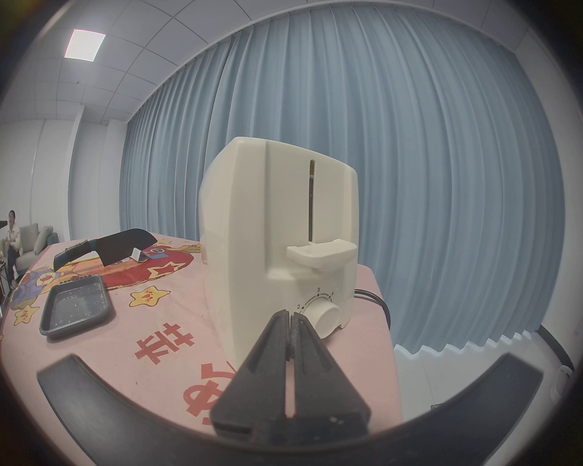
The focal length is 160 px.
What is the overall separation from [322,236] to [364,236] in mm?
799

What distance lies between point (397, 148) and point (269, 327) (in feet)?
3.14

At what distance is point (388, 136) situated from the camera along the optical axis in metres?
0.66

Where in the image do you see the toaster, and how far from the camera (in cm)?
[267, 230], 8.8 cm

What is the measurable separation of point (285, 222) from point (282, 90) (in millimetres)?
1154

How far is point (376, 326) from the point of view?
0.464 ft

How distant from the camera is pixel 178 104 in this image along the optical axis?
1.20 meters

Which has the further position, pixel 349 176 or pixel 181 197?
pixel 181 197

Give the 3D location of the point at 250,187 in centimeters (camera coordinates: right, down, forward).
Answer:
(-2.1, -2.4, 8.1)

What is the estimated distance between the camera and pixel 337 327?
5.73 inches

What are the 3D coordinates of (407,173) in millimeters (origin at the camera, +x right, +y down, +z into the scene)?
(596, -301, 667)

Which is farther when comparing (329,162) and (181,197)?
(181,197)

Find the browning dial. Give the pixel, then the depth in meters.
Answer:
(321,315), 0.098 meters

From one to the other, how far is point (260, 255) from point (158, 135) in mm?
2408

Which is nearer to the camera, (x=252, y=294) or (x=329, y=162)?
(x=252, y=294)

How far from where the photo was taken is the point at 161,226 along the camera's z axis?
4.820 ft

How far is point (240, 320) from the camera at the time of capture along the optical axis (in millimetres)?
83

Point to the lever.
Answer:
[321,253]

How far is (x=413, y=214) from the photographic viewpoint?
0.68m

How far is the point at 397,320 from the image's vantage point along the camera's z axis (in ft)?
2.52
